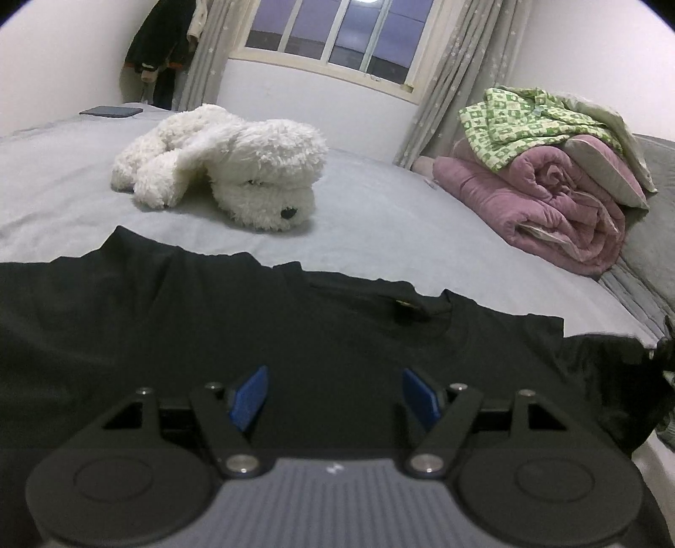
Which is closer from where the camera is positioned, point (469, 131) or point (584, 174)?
point (584, 174)

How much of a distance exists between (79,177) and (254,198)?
10.24 inches

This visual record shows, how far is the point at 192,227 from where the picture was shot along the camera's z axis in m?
0.261

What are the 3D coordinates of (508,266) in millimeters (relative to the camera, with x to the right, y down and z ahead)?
(304, -56, 495)

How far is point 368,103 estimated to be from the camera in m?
1.877

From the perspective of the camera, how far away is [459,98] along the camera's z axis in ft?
5.595

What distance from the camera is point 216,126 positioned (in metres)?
0.275

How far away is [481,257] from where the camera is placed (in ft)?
1.569

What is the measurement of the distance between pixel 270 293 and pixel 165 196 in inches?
6.52

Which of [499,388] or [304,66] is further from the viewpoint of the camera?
[304,66]

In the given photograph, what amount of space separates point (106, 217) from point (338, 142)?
2065mm

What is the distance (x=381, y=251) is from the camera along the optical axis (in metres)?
0.350

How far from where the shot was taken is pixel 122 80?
136.3 centimetres

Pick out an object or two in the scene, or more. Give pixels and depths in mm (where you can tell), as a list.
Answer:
- curtain (447, 83): 1640 mm
- white plush dog (236, 176): 279 mm
- bed (379, 218): 460 mm
- window (337, 34)
- green patterned cloth (518, 122): 711 mm
- black garment (210, 320): 169 mm

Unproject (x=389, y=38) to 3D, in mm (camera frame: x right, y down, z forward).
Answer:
(389, -1890, 1696)

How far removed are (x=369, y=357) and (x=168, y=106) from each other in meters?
2.381

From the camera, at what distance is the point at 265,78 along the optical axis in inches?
69.83

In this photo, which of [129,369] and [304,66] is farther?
[304,66]
